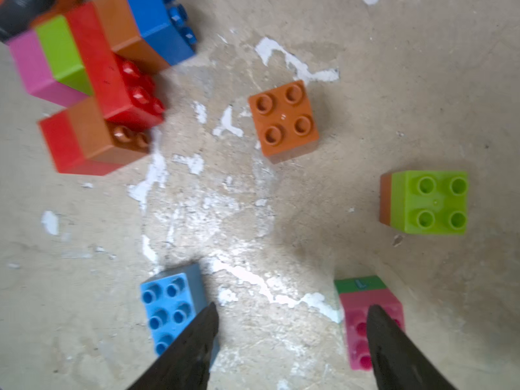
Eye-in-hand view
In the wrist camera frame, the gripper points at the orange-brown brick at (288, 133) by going up.
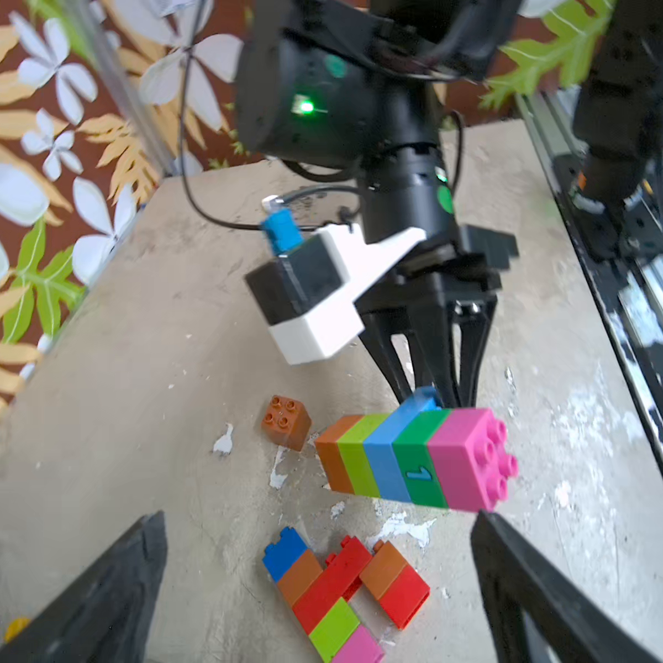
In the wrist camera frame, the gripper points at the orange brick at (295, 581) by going down.
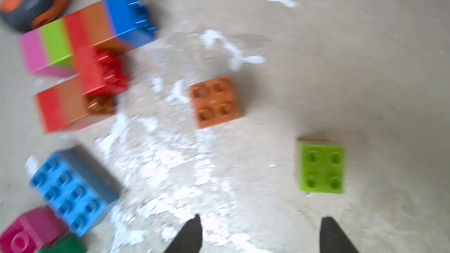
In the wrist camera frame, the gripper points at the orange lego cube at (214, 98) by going up.
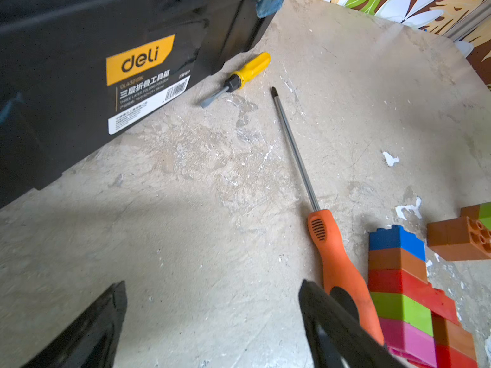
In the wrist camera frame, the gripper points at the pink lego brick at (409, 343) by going down.
